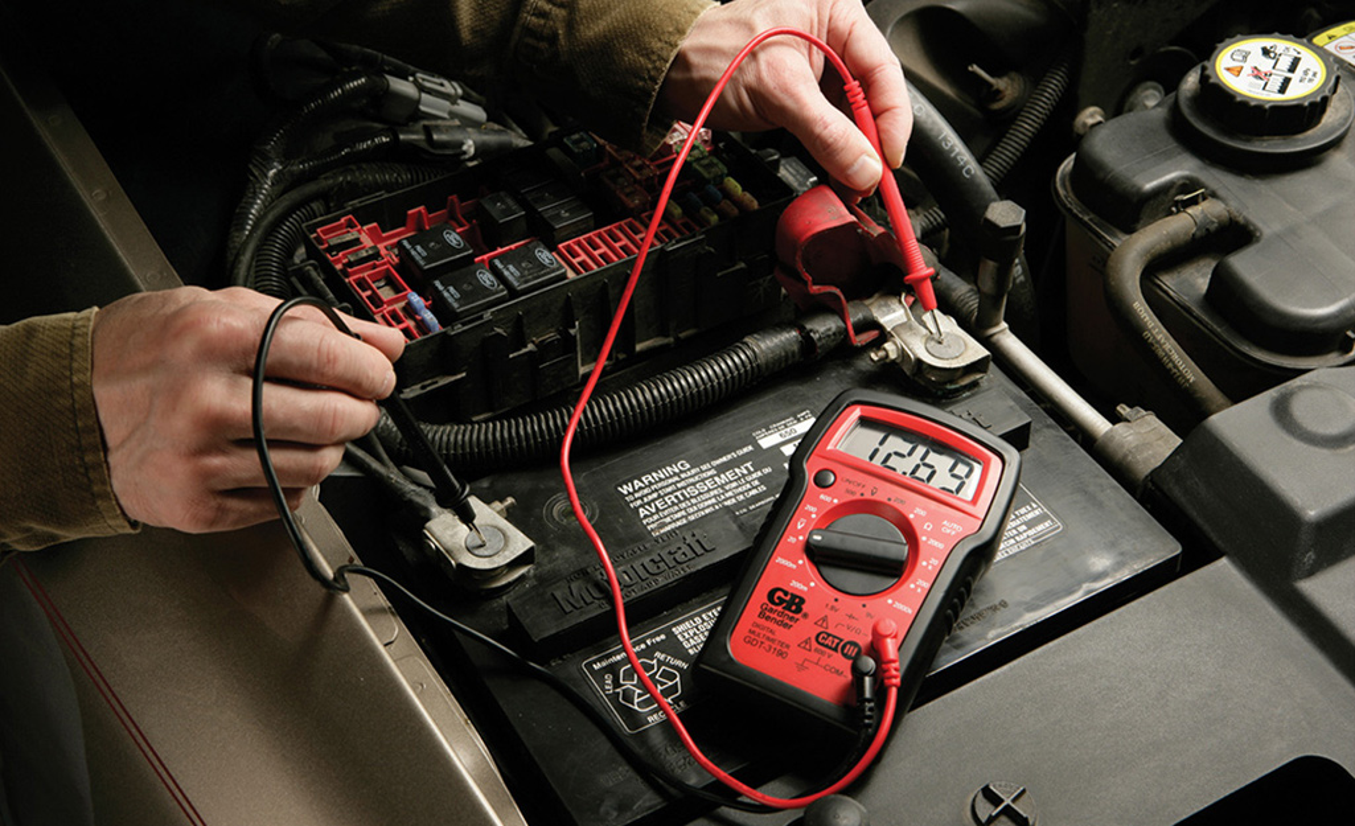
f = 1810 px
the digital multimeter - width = 8.0cm.
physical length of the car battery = 27.6cm.
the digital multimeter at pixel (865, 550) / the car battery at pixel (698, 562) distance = 7.5cm.
